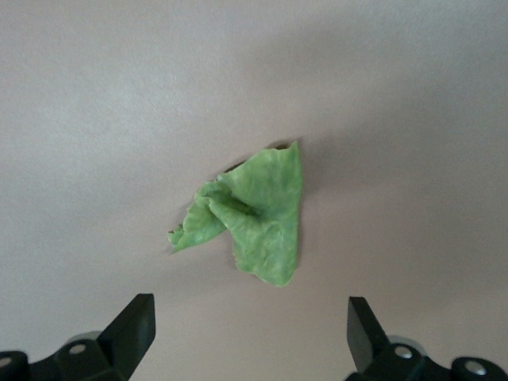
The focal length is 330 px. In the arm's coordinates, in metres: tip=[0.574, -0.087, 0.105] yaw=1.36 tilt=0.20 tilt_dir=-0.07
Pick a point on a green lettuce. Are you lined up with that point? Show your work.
Green lettuce: pixel (252, 200)
Where the gripper would land: (256, 237)
Error right in the image ≈ -0.001 m
Error up in the image ≈ 0.029 m
Image right, in the arm's axes = (cos(yaw), sin(yaw)) = (cos(1.36), sin(1.36)) = (0.209, 0.978)
Image up, in the arm's axes = (-sin(yaw), cos(yaw)) = (-0.978, 0.209)
Move = error right × image right + error up × image up = -0.001 × (0.209, 0.978) + 0.029 × (-0.978, 0.209) = (-0.029, 0.005) m
Target = tip + move = (0.574, -0.087) + (-0.029, 0.005) = (0.545, -0.082) m
Distance to move = √((-0.029)² + 0.005²) = 0.029 m
Lined up (within 0.02 m)? 0.029 ≥ 0.02, so no
